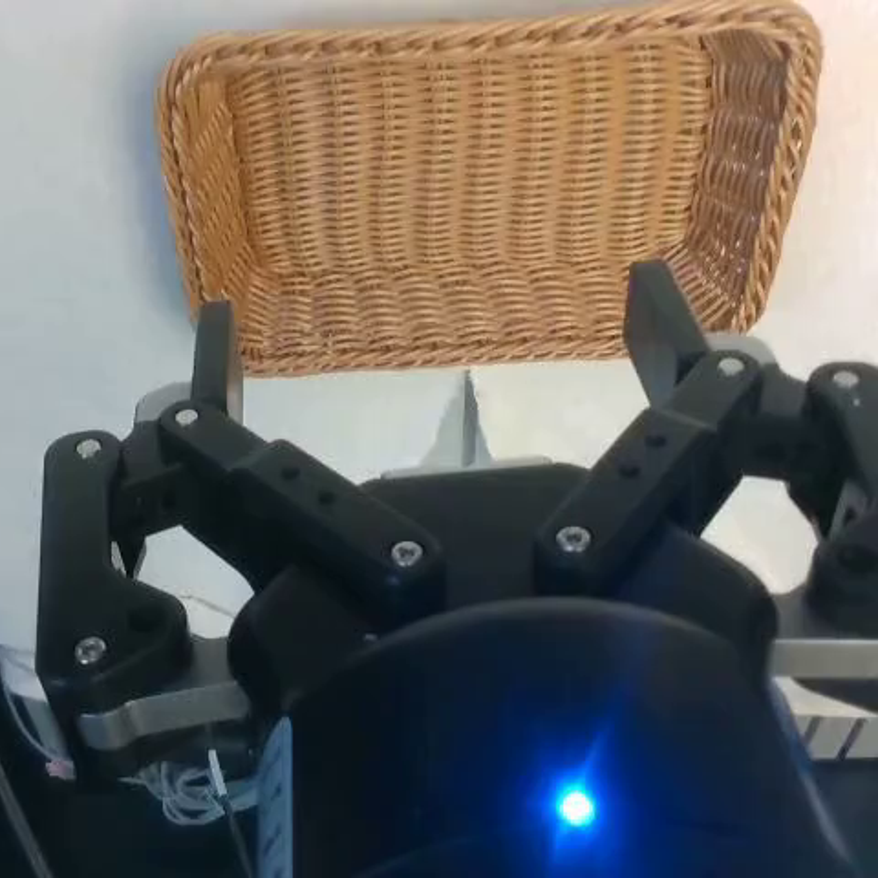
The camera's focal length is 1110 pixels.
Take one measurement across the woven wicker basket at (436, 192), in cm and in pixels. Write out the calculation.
Real span ≈ 29.7 cm
Edges: (173, 213), (802, 167)
Span in the image = √((802 − 173)² + (213 − 167)²) = 631 px
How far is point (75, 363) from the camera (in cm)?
69.5
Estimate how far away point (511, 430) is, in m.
0.719
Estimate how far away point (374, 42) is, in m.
0.483
